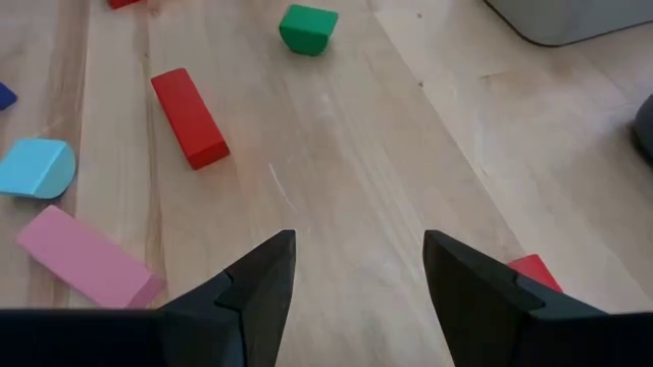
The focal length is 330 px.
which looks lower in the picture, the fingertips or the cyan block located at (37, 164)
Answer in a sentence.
The fingertips are lower in the picture.
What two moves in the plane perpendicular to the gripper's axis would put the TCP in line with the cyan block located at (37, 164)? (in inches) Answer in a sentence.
The offset is 6.8 in left and 0.1 in up.
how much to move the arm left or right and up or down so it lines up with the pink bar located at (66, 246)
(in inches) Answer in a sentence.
Shift 5.5 in left and 1.1 in down.
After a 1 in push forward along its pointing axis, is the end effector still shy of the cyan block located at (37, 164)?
Yes.
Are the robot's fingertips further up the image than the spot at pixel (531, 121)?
No.
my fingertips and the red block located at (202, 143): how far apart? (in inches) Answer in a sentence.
I'd put it at 5.0 in.
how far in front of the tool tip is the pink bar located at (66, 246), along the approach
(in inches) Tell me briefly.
Still 1.7 in.
